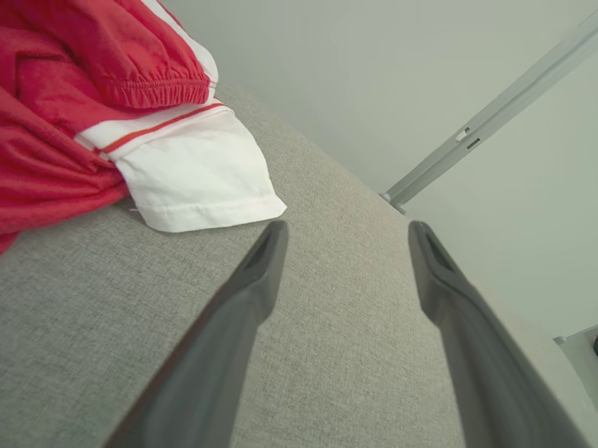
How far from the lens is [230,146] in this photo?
21.2 cm

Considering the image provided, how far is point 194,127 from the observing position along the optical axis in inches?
8.15

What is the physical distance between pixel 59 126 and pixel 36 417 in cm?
12.1

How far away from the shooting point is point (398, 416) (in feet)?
0.68

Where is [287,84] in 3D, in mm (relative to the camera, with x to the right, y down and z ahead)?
(-21, -262, 569)

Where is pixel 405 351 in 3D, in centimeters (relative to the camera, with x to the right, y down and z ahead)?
(8.9, 10.7, 24.7)

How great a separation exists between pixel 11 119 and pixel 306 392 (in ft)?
0.64

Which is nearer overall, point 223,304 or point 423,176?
point 223,304

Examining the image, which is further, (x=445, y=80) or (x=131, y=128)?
(x=445, y=80)

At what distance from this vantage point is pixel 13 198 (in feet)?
0.46

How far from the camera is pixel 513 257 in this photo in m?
0.67

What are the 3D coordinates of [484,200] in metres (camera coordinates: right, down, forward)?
(0.398, -0.051, 0.608)

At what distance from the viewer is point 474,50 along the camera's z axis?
0.46 metres

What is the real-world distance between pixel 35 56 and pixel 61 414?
0.512ft

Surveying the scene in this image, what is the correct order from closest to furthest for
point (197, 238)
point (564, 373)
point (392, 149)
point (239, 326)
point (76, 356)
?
point (239, 326) < point (76, 356) < point (197, 238) < point (564, 373) < point (392, 149)

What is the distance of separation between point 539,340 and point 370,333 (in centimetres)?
38.9

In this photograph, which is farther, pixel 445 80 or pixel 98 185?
pixel 445 80

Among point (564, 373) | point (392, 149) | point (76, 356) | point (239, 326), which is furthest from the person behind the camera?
point (392, 149)

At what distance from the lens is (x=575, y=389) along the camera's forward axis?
410mm

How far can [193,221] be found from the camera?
0.19 metres

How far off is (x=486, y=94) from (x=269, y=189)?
483 millimetres

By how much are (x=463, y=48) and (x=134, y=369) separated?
59.2 centimetres

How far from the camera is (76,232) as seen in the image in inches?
6.54
